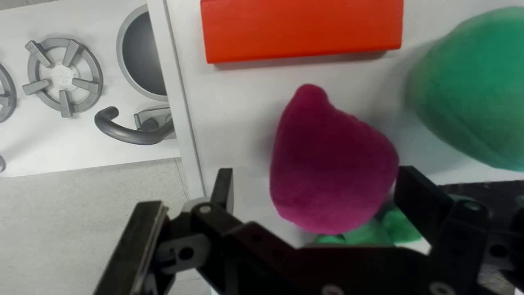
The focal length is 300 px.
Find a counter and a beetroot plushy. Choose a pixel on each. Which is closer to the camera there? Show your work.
Counter: pixel (233, 127), depth ≈ 16.6 cm
Beetroot plushy: pixel (327, 172), depth ≈ 13.2 cm
Depths: 13.2 < 16.6
Answer: beetroot plushy
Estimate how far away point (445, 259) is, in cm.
8.0
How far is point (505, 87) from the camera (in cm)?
10.5
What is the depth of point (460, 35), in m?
0.116
